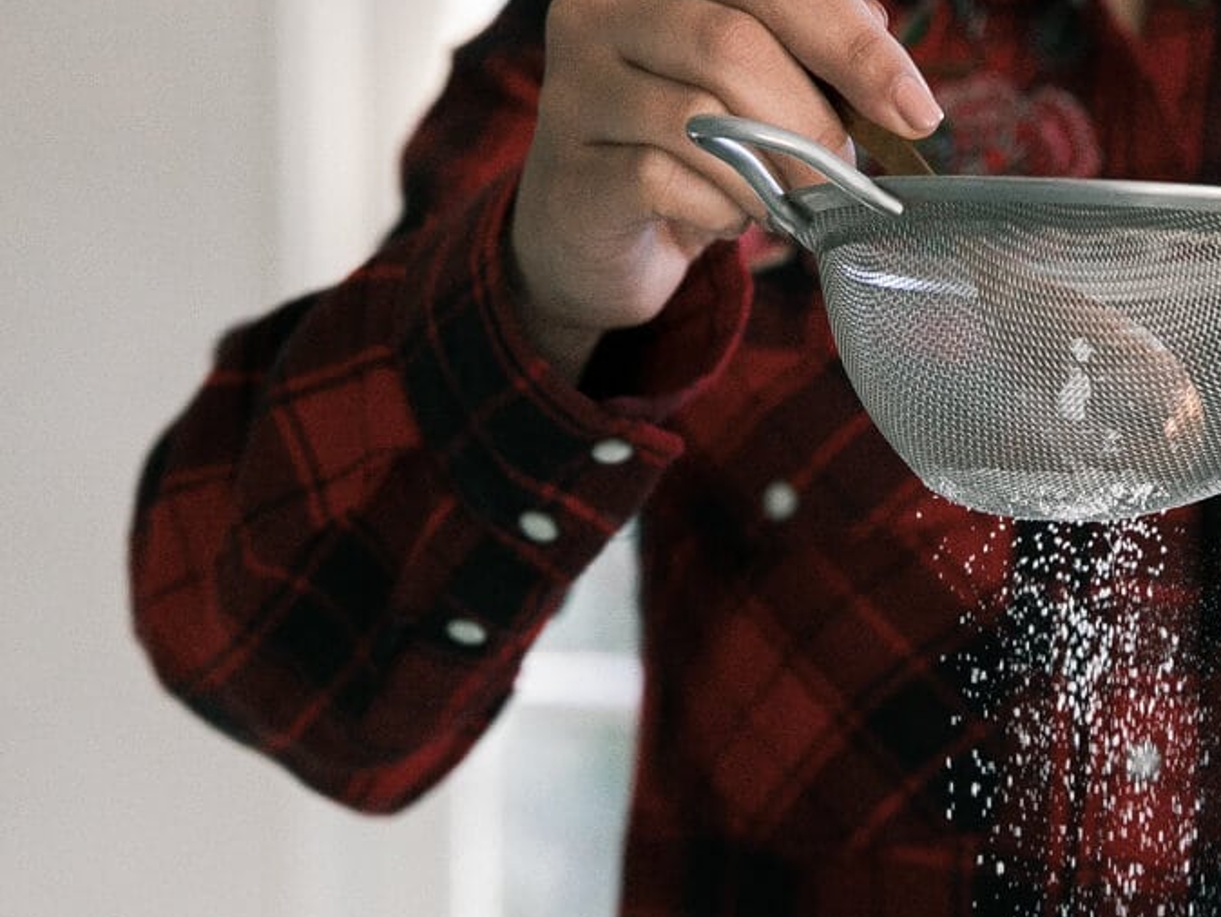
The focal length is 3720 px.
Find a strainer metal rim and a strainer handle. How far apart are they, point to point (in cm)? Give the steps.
Strainer metal rim: pixel (1113, 207), depth ≈ 80.7 cm
Strainer handle: pixel (769, 183), depth ≈ 82.4 cm
Difference across the image ≈ 7.6 cm
Depth difference = 82.4 - 80.7 = 1.7 cm
Total distance = √(difference across the image² + depth difference²) = √(7.6² + 1.7²) = 7.8 cm
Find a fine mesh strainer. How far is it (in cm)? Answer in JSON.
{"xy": [1093, 318], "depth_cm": 86.3}
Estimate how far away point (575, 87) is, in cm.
87.3
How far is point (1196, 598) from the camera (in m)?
1.057
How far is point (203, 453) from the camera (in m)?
1.098
